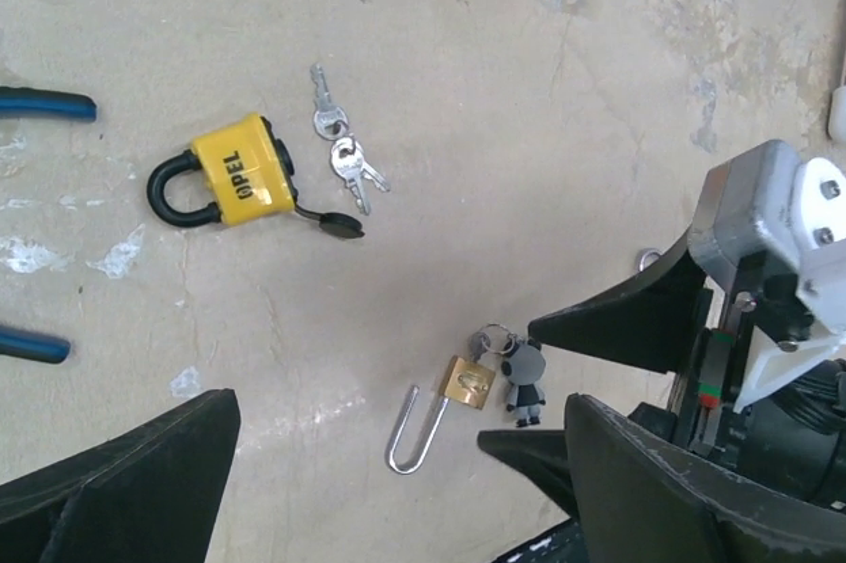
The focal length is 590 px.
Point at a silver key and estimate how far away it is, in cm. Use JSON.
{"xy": [346, 158], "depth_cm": 32.4}
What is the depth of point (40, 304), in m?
0.26
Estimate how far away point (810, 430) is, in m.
0.20
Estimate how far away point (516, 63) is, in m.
0.37
